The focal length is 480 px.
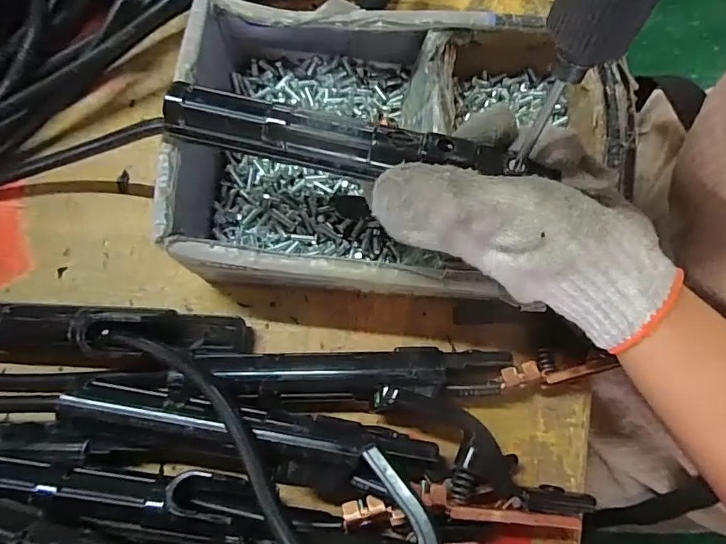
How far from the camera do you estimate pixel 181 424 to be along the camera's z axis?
9.85 inches

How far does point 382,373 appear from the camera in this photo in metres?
0.270

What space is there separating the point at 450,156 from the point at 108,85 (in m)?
0.276

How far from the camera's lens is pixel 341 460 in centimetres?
23.9

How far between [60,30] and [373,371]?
1.094ft

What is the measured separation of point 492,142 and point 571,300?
3.37 inches

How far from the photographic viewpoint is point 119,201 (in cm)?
34.0

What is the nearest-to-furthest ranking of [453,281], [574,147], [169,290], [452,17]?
[574,147] → [453,281] → [452,17] → [169,290]

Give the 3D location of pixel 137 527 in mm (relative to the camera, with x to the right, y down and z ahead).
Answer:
(-107, 123, 238)

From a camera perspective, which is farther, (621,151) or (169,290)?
(169,290)

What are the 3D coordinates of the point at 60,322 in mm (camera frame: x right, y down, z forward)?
(-172, 29, 291)

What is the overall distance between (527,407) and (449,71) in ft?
0.693

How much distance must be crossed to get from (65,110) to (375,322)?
26.5cm

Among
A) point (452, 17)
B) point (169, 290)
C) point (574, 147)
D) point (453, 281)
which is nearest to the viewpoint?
point (574, 147)

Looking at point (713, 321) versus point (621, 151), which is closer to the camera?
point (713, 321)

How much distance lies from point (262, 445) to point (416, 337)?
0.361ft

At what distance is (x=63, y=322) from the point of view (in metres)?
0.291

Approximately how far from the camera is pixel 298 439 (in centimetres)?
24.4

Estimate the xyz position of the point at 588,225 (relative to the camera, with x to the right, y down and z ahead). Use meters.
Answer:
(0.094, -0.019, 0.192)

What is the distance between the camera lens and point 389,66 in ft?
1.128

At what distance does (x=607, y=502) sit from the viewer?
371 mm

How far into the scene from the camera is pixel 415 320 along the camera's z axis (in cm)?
30.1

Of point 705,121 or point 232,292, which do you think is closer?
point 705,121
